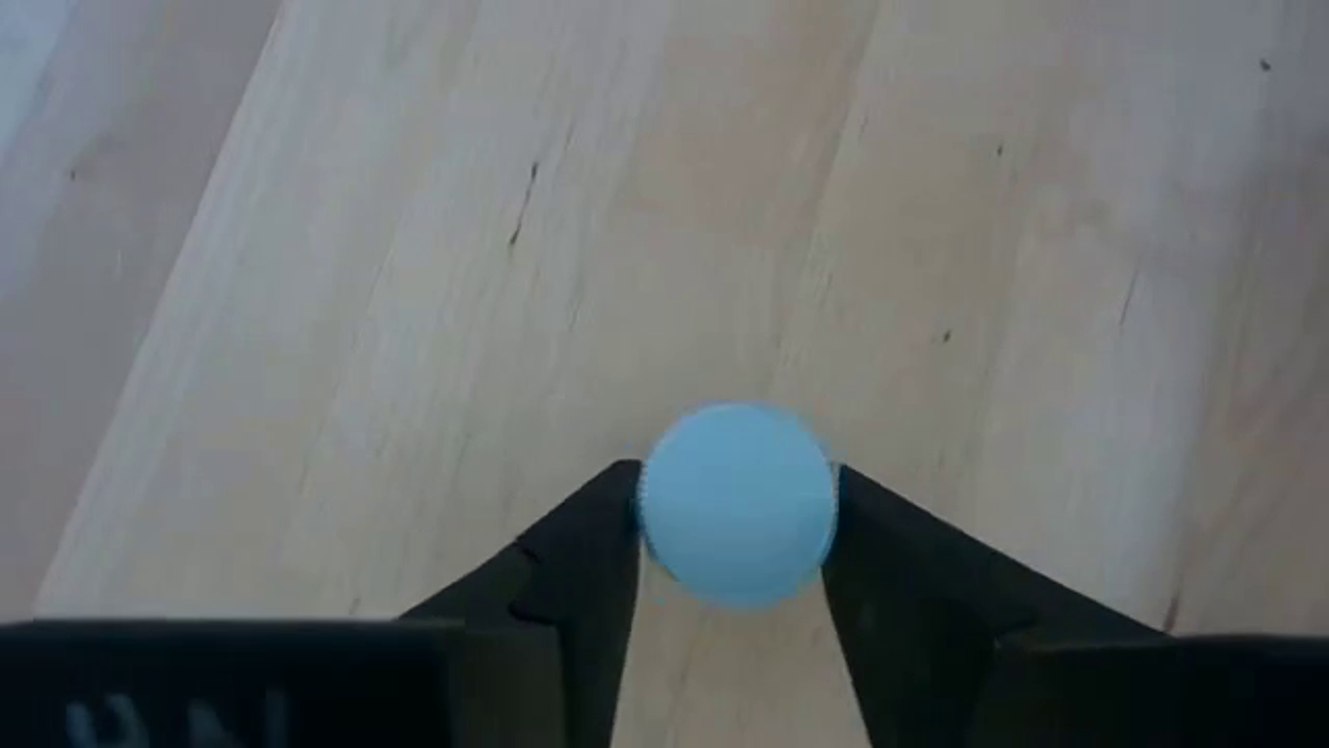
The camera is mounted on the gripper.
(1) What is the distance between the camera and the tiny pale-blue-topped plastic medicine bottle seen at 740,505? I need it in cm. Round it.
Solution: Somewhere near 9 cm.
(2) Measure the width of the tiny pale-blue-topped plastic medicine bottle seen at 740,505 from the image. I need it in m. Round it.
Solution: Best guess: 0.03 m.
